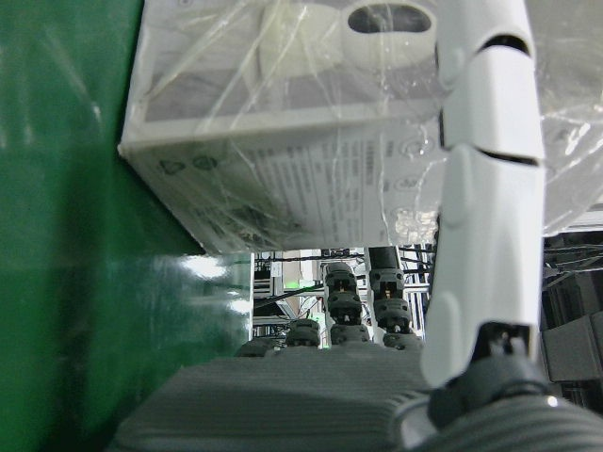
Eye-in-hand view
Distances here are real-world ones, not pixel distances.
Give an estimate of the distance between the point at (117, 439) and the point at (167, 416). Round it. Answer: about 1 cm
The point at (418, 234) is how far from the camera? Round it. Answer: about 16 cm
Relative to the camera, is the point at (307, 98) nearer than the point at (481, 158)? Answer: no
